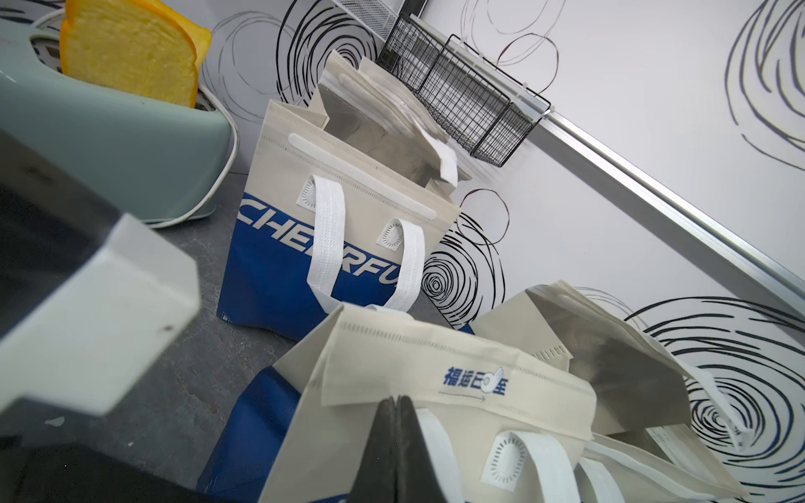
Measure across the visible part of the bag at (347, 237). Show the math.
Physical size ≈ 17.9 cm
Endpoints: (240, 207), (424, 259)
Size in the image = √((424 − 240)² + (259 − 207)²) = 191 px
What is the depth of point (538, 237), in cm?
56.7
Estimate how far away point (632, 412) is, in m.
0.269
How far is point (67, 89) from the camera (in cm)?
25.9
